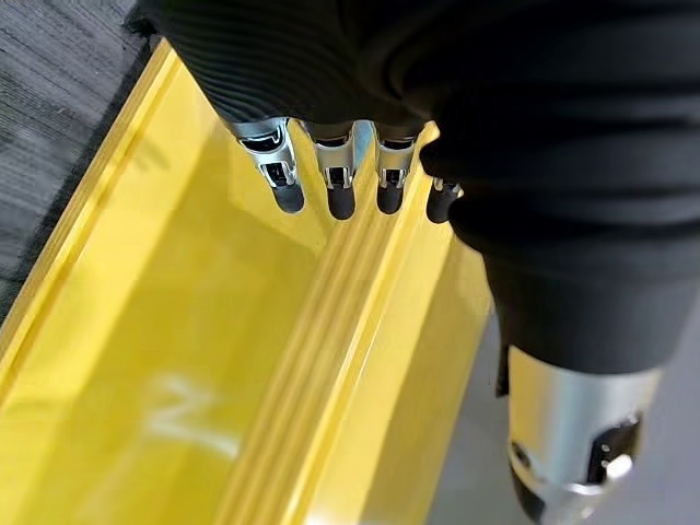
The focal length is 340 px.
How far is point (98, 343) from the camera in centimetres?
35.2

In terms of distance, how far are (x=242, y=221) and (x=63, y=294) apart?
0.196 m

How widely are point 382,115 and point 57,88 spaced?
1.973 ft

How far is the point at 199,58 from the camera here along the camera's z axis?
0.080m

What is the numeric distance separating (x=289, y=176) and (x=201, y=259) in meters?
0.310

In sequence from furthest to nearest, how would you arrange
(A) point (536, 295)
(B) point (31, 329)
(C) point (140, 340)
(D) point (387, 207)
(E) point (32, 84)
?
1. (E) point (32, 84)
2. (C) point (140, 340)
3. (B) point (31, 329)
4. (D) point (387, 207)
5. (A) point (536, 295)

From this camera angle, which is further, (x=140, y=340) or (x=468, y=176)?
(x=140, y=340)

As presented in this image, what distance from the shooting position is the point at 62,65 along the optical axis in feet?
1.516

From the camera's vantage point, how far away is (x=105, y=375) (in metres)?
0.360

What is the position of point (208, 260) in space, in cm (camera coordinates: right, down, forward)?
(-18.3, -2.6, 42.1)

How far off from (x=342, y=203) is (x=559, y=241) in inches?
4.82

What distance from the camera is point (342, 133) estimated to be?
11.8 cm

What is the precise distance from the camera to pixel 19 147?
1.472 feet

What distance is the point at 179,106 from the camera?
1.211ft

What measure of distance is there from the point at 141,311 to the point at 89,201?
0.120m

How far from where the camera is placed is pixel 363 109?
0.085 meters

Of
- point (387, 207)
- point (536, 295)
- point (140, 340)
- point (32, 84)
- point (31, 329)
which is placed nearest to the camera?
point (536, 295)

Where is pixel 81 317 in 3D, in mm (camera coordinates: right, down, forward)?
(-271, 35, 338)

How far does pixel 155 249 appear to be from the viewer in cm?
37.6

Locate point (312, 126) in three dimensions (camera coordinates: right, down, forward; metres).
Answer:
(-0.014, -0.048, 0.106)

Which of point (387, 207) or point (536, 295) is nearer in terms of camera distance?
point (536, 295)

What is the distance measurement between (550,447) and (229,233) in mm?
426
